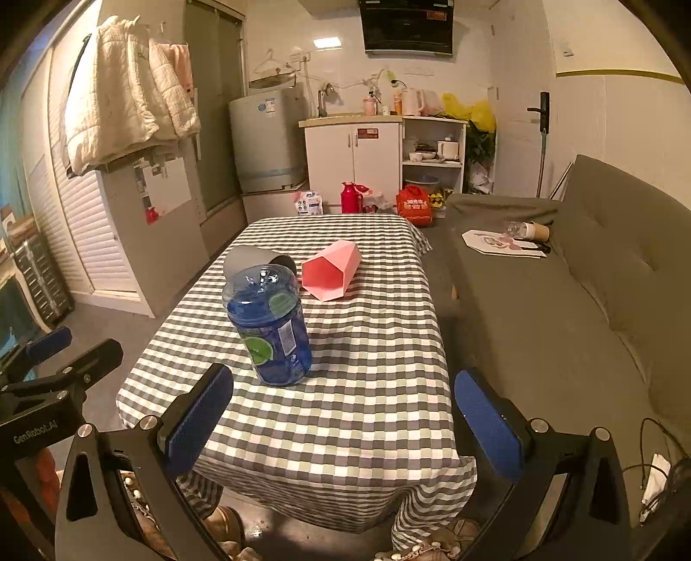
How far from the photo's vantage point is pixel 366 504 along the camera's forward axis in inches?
7.80

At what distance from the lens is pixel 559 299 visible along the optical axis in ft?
2.082

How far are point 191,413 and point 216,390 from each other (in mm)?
18

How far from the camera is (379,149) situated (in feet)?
5.661

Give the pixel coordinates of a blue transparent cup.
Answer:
(270, 326)

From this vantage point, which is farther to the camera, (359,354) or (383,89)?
(383,89)

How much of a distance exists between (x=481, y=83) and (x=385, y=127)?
1.050 meters

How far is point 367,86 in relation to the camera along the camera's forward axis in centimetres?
174.7

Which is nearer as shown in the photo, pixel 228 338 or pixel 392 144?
pixel 228 338

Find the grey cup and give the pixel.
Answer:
(248, 259)

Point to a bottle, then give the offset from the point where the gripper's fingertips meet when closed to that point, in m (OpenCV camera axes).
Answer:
(529, 231), offset (0.774, -0.282, 0.779)

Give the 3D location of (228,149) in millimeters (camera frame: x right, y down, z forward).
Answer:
(-919, -1102, 1738)

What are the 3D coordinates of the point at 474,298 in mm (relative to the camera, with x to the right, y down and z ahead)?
(367, 25, 699)

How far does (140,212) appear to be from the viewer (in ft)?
3.222

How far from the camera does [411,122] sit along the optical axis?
1.734 metres

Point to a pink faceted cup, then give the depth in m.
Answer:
[333, 270], 0.369 m

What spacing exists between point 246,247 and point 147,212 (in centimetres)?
112.1

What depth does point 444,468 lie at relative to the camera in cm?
17.9

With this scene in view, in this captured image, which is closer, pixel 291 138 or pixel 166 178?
pixel 166 178

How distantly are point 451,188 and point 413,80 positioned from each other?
100.0 cm

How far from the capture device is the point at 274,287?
0.731 ft

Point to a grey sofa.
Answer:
(583, 302)
